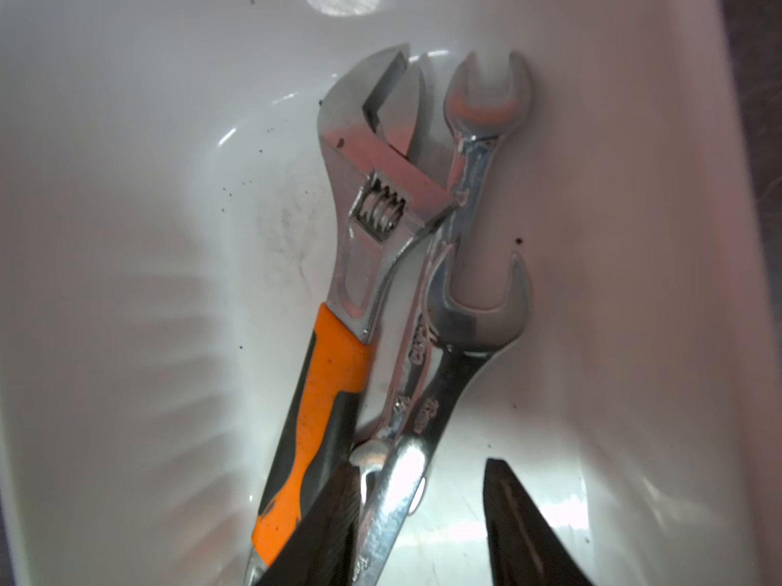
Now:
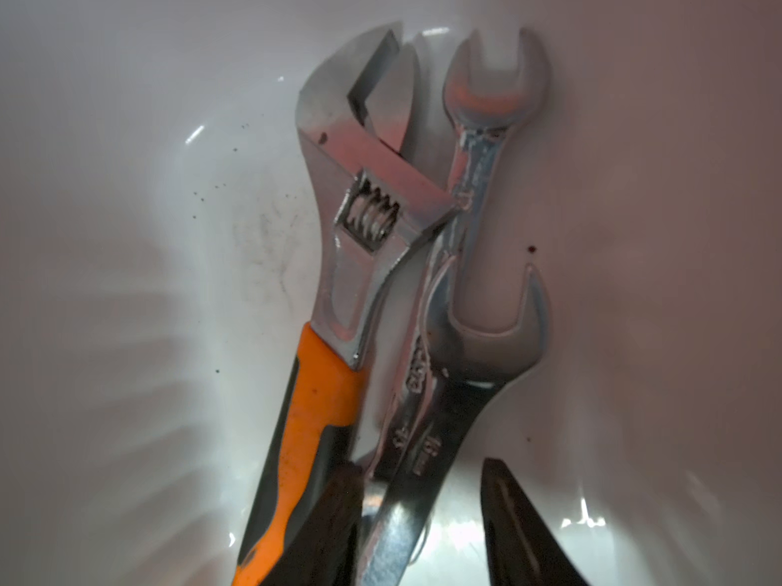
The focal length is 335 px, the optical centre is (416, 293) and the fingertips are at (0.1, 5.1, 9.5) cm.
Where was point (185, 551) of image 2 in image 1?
[211, 504]
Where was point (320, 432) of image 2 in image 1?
[334, 397]
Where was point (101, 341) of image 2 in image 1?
[142, 315]
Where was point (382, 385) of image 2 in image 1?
[388, 356]
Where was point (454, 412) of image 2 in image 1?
[450, 378]
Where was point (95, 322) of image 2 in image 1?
[137, 299]
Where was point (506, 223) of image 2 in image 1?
[496, 218]
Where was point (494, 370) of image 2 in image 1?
[485, 342]
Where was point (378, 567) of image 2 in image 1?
[382, 516]
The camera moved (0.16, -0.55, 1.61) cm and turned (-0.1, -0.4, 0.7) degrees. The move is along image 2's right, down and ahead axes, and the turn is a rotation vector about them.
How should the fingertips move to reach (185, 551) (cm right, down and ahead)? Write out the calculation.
In image 1: (211, 504)
Lens distortion: small
Without the rotation = (211, 504) rotated by (0.1, 0.4, -0.7) degrees = (217, 505)
Disparity in y = 505 − 551 = -46 px
Pixels from centre = 505 − 293 = 212 px
Depth = (focal length × move down − pixels from centre × move ahead) / disparity = (335 × (-0.55) − 212 × 1.61) / (-46) = (-184.25 − 341.32) / (-46) = -525.57 / (-46) = 11.4 cm
Right of the camera ≈ -7.9 cm
Down from the camera ≈ 8.2 cm
From the fingertips = (right, down, depth) − fingertips = (-7.9, 8.2, 11.4) − (0.1, 5.1, 9.5) = (-8.0, 3.1, 1.9) cm
Would the fingertips close on that exact spot? no
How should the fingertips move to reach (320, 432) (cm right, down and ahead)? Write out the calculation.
In image 1: (334, 397)
Lens distortion: small
Without the rotation = (334, 397) rotated by (0.1, 0.4, -0.7) degrees = (338, 397)
Disparity in y = 397 − 432 = -35 px
Pixels from centre = 397 − 293 = 104 px
Depth = (focal length × move down − pixels from centre × move ahead) / disparity = (335 × (-0.55) − 104 × 1.61) / (-35) = (-184.25 − 167.44) / (-35) = -351.69 / (-35) = 10.0 cm
Right of the camera ≈ -2.9 cm
Down from the camera ≈ 3.9 cm
From the fingertips = (right, down, depth) − fingertips = (-2.9, 3.9, 10.0) − (0.1, 5.1, 9.5) = (-3.0, -1.2, 0.5) cm
Would the fingertips close on that exact spot? maybe
